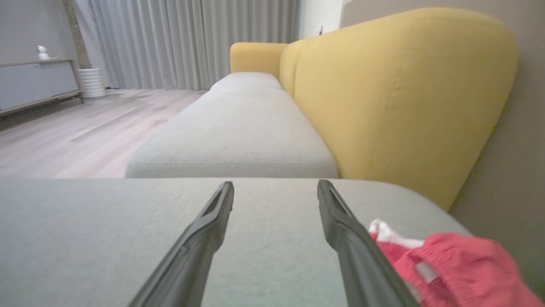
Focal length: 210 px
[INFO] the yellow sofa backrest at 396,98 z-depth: 0.4 metres
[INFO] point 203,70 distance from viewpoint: 3.3 metres
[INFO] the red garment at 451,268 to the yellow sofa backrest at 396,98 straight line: 0.4 metres
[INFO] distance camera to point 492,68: 0.4 metres
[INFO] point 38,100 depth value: 1.8 metres
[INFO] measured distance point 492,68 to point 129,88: 4.2 metres
